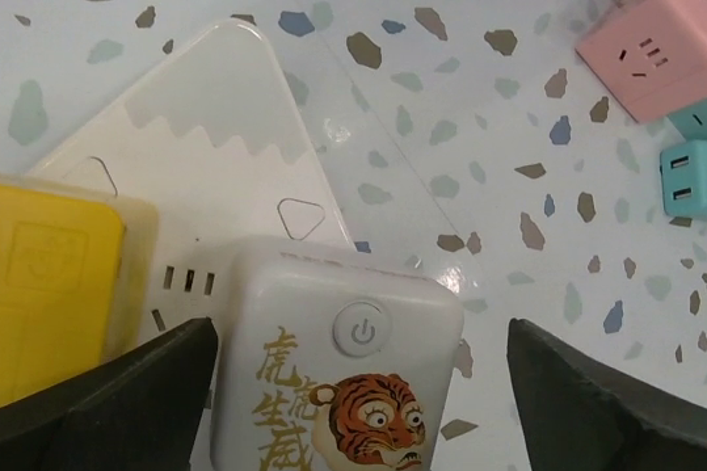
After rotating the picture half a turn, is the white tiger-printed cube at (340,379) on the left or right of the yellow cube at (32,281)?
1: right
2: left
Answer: 2
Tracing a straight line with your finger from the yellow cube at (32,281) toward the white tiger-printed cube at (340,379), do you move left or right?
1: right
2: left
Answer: 1
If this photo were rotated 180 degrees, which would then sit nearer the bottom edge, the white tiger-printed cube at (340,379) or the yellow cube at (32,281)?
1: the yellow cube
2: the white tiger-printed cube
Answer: 1
